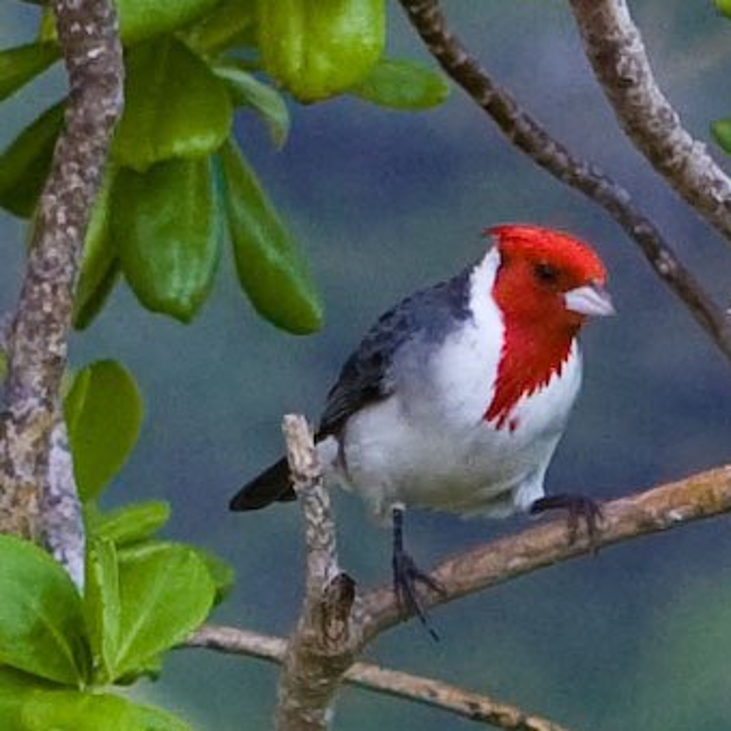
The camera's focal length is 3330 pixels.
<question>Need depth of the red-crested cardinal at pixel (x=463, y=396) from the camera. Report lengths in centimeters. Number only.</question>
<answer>129.9</answer>
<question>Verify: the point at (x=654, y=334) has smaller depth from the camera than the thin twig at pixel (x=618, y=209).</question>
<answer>nope</answer>
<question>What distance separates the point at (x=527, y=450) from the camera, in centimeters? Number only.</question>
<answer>129.8</answer>
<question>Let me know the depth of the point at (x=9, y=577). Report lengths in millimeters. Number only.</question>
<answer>870</answer>
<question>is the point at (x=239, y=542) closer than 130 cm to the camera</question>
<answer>nope</answer>
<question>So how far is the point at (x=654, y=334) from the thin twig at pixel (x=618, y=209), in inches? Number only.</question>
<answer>17.7</answer>
